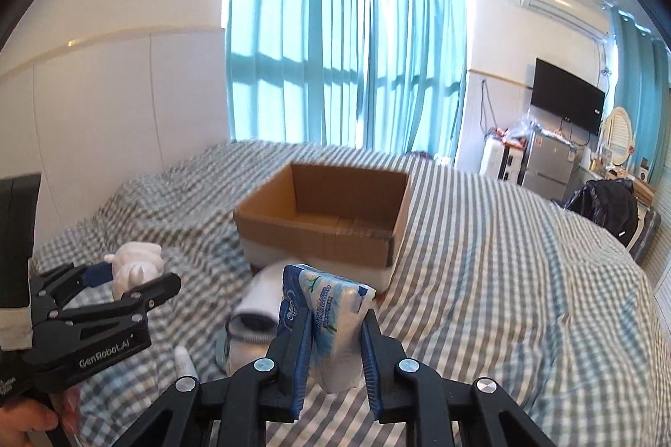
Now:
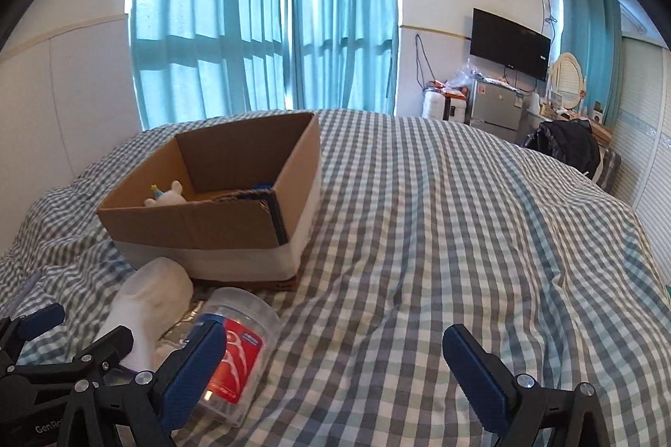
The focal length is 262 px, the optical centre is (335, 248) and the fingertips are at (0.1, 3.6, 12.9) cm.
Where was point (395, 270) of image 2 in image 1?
[451, 297]
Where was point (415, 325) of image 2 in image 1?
[460, 332]
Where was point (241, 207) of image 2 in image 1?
[369, 240]
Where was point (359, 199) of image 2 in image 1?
[429, 242]
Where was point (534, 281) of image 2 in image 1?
[544, 317]
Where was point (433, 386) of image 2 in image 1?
[466, 368]
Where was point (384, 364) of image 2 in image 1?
[439, 350]
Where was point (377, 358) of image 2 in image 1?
[435, 347]
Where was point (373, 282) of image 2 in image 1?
[436, 302]
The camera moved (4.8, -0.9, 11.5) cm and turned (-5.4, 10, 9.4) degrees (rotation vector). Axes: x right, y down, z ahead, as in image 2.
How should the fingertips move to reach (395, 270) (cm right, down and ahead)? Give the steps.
Match in image 1: (451, 297)
Lens distortion: too large to triangulate
Depth: about 24.0 cm
Right of the camera = (x - centre x) * depth / focal length = (395 - 335) * 24.0 / 262 = 5.5 cm
Down from the camera = (y - centre y) * depth / focal length = (270 - 248) * 24.0 / 262 = 2.0 cm
Offset = (right, down, depth) - fingertips = (5.5, 2.0, 24.0) - (0.1, 3.6, 12.9) = (5.4, -1.6, 11.1) cm
Would closing now pinch that exact spot? no
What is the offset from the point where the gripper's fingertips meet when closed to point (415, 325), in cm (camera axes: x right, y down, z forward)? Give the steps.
Match in image 1: (460, 332)
Lens distortion: too large to triangulate
Depth: about 18.3 cm
Right of the camera: about 6.0 cm
Down from the camera: about 5.7 cm
Offset = (right, down, depth) - fingertips = (6.0, 5.7, 18.3) - (0.1, 3.6, 12.9) = (5.9, 2.1, 5.4) cm
Would closing now pinch that exact spot? no
